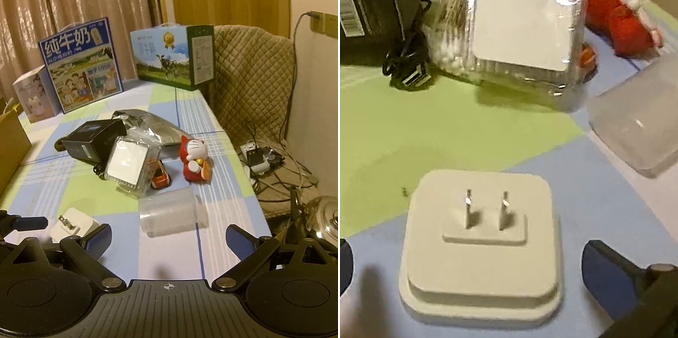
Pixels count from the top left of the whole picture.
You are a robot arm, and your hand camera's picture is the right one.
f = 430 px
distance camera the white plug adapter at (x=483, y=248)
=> Roughly 15.4 centimeters.
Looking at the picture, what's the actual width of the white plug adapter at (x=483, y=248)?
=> Roughly 6.0 centimeters.
